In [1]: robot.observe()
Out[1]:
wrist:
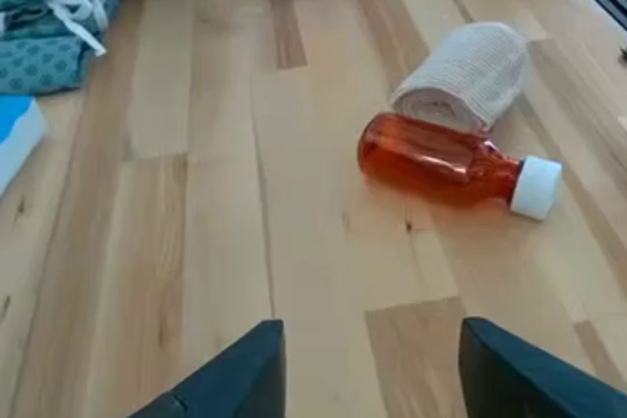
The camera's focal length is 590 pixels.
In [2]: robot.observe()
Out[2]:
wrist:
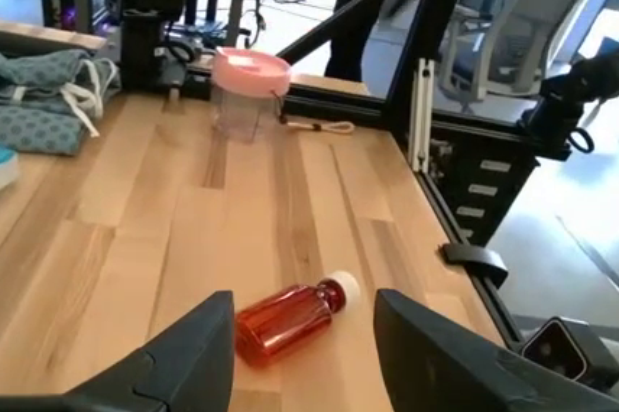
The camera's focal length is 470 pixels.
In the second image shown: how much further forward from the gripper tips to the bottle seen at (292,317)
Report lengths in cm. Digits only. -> 18.3
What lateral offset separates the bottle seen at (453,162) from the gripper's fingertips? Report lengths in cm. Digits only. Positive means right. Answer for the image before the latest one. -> 5.8
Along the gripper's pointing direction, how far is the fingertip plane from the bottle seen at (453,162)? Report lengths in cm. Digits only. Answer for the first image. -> 21.3
